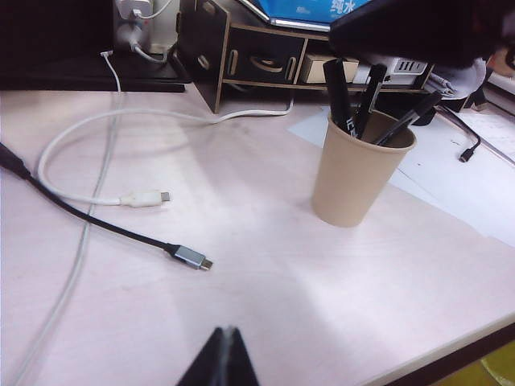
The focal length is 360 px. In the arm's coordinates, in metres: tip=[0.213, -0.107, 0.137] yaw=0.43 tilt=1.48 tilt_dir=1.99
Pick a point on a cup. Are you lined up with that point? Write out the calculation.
Cup: at (356, 168)
Spot straight below the gripper: below the image
Offset right in the image ≈ 0.097 m
Offset up in the image ≈ 0.212 m
Image right, in the arm's axes = (cos(yaw), sin(yaw)) = (cos(0.43), sin(0.43)) = (0.909, 0.417)
Image up, in the arm's axes = (-sin(yaw), cos(yaw)) = (-0.417, 0.909)
Move = offset right × image right + offset up × image up = 0.097 × (0.909, 0.417) + 0.212 × (-0.417, 0.909) = (0.000, 0.233) m
New position = tip + move = (0.213, -0.107) + (0.000, 0.233) = (0.213, 0.126) m
Distance to move = √(0.000² + 0.233²) = 0.233 m
Lined up (within 0.02 m)? 0.233 ≥ 0.02, so no
